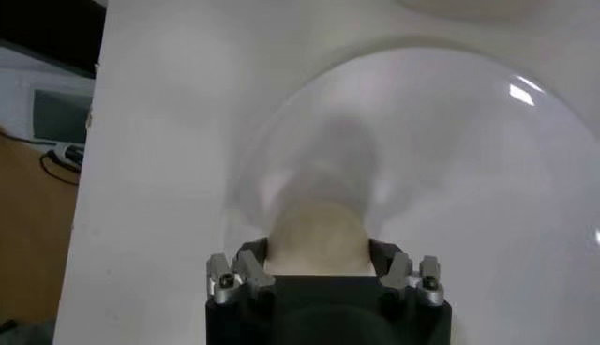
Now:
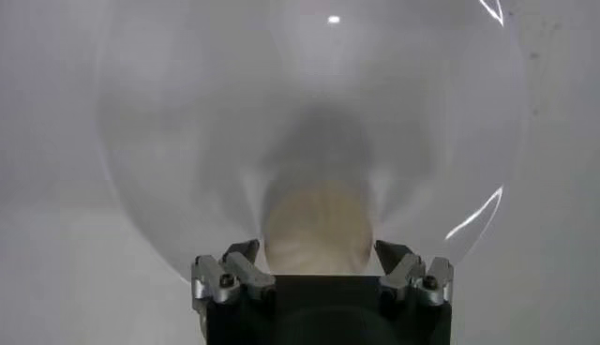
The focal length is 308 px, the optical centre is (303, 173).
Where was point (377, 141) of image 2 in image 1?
[468, 278]
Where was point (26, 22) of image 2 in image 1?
[168, 159]
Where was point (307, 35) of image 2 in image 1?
[407, 176]
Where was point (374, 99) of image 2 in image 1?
[467, 238]
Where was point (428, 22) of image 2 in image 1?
[526, 169]
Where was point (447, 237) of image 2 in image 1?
out of view
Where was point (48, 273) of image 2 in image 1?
out of view
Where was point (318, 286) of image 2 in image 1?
on the gripper
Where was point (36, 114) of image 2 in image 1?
[165, 235]
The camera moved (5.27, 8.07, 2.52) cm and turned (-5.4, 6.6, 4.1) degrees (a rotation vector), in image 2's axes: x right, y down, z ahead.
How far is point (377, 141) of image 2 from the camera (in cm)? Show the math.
In image 1: (468, 278)
Lens distortion: small
Without the rotation = (468, 278) rotated by (5.4, -6.6, -4.1) degrees = (427, 232)
Parallax in y = 232 - 141 = 91 px
Pixels from centre = 232 - 173 = 59 px
Depth = (focal length × move down - pixels from centre × move ahead) / parallax = (308 × 8.07 - 59 × 2.52) / 91 = (2485.56 - 148.68) / 91 = 2336.88 / 91 = 25.7 cm
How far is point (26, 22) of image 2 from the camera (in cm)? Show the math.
In image 1: (168, 159)
Lens distortion: small
Without the rotation = (168, 159) rotated by (5.4, -6.6, -4.1) degrees = (120, 140)
Parallax in y = 140 - 22 = 118 px
Pixels from centre = 140 - 173 = -33 px
Depth = (focal length × move down - pixels from centre × move ahead) / parallax = (308 × 8.07 - (-33) × 2.52) / 118 = (2485.56 - (-83.16)) / 118 = 2568.72 / 118 = 21.8 cm
